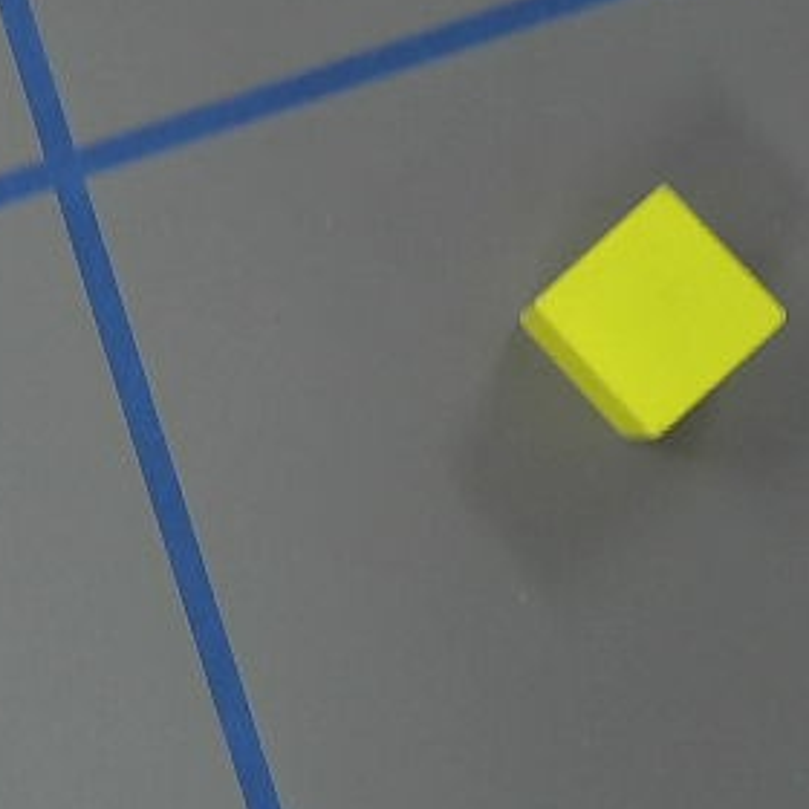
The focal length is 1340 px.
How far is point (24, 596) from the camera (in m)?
0.42
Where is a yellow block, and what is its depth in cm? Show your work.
Pixel: (657, 316)
Edges: (589, 249), (715, 385)
Apparent size = √((715 - 589)² + (385 - 249)²) = 185 px
Physical size ≈ 5.0 cm
Distance from the camera = focal length × physical size / apparent size = 1340 × 5.0 / 185 = 36.2 cm
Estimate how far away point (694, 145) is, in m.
0.42
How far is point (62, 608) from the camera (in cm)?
42.1
